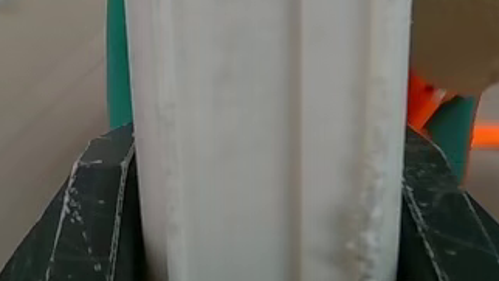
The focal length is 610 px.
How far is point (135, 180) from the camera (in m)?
0.074
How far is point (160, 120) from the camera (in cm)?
6.2
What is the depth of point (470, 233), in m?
0.062
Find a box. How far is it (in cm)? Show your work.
Position in the image: (262, 39)
Edges: (130, 65), (406, 65)
Size in the image = 406 − 130 = 276 px
Actual size ≈ 2.7 cm
Distance from the camera = focal length × actual size / size in the image = 610 × 2.7 / 276 = 6.0 cm
